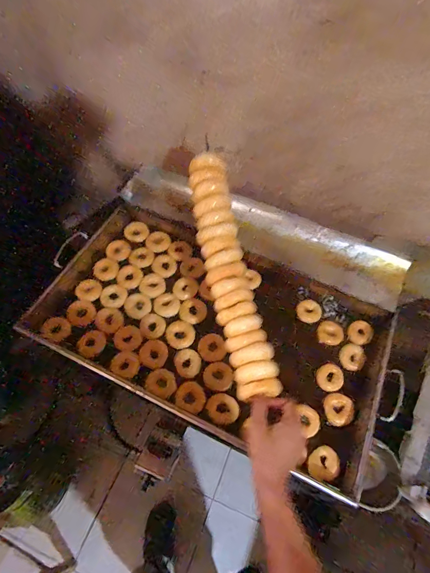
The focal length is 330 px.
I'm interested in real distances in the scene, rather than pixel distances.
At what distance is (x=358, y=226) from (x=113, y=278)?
691 mm

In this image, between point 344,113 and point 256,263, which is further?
point 256,263

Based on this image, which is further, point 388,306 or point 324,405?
point 388,306

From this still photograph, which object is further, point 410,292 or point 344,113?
point 410,292

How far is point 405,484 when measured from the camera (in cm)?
71.6

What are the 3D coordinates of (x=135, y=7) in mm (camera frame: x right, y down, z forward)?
(-180, -628, 748)

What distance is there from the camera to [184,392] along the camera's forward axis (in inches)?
32.35

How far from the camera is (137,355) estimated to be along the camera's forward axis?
85.1 cm

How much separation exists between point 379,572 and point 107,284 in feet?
3.038

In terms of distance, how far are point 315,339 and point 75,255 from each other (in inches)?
27.12

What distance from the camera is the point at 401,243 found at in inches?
34.28

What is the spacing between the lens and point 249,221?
0.946 m

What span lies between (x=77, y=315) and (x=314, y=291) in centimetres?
65.7

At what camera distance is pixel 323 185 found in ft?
2.884

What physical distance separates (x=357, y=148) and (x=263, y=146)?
230 millimetres

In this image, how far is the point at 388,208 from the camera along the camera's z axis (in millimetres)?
857

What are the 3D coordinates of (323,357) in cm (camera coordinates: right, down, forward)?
(28.2, 18.6, 86.5)

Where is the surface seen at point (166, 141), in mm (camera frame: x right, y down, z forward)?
(-139, -418, 959)

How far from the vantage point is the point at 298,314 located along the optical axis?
3.074 feet

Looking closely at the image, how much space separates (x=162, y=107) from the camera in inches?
35.97

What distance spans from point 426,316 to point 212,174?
66.4 centimetres
